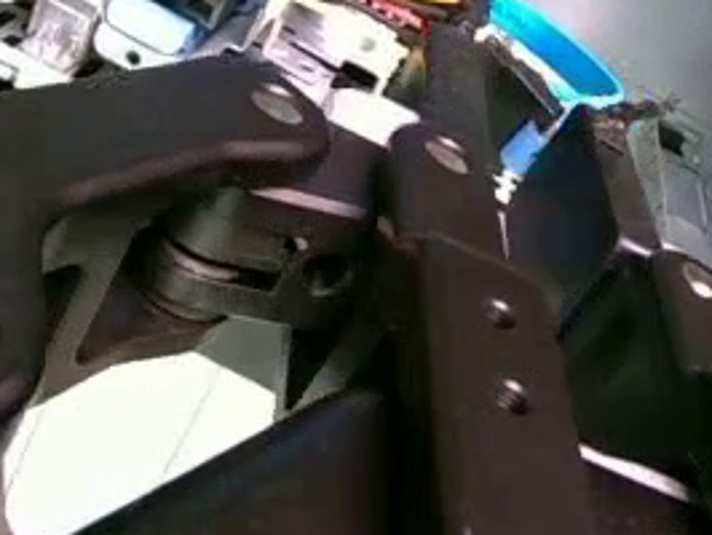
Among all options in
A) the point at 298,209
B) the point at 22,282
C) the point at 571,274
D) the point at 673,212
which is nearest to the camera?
the point at 22,282

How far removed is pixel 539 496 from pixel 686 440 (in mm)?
29

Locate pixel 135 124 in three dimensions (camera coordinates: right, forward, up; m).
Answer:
(-0.020, 0.098, 0.013)

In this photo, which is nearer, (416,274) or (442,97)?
(416,274)

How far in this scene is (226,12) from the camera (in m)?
0.22

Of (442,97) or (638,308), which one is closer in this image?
(638,308)

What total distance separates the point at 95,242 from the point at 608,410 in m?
0.06

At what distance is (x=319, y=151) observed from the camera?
10.9cm

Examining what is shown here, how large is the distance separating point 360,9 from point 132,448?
13.57 inches

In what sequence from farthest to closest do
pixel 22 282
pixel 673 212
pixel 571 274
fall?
pixel 673 212 → pixel 571 274 → pixel 22 282

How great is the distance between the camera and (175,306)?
0.11 meters

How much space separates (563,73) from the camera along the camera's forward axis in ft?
0.75

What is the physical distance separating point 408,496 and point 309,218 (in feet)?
0.12

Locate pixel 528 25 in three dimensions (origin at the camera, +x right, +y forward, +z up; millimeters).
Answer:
(40, 239, 56)

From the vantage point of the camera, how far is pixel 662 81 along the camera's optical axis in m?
0.36

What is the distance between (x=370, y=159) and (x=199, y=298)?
0.082 ft

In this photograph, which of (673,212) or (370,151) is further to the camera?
(673,212)

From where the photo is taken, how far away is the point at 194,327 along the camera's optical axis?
0.357 ft

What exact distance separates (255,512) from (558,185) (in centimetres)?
8.1

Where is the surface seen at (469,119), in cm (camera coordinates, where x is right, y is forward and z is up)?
(1.4, 13.0, 1.8)

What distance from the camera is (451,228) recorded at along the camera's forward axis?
0.10 m

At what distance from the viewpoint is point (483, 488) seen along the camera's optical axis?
0.07 metres

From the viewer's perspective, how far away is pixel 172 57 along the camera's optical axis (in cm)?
21.9
